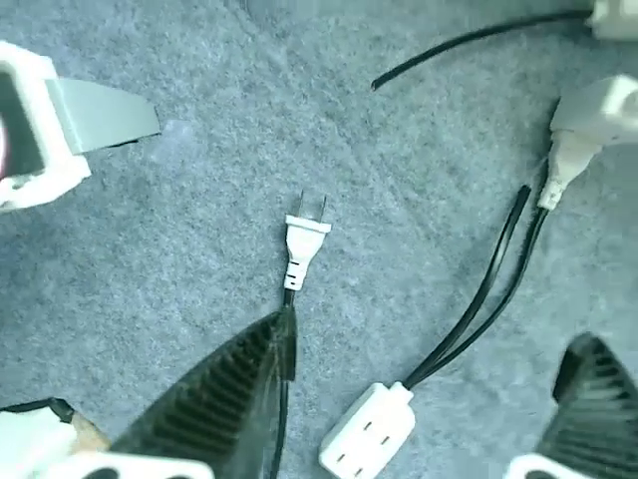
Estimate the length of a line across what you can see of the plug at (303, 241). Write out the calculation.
Physical span ≈ 2.0 cm
Edge pixels: (286, 241), (322, 241)
Span in pixels = 322 − 286 = 36 px
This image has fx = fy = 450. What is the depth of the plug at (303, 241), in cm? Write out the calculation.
Depth = focal length × physical span ÷ span in pixels = 450 × 2.0 ÷ 36 = 25.0 cm
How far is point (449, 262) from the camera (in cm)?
26.1
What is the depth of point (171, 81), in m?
0.256
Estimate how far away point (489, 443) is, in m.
0.262
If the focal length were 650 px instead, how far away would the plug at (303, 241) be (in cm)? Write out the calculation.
Depth = focal length × physical span ÷ span in pixels = 650 × 2.0 ÷ 36 = 36.1 cm
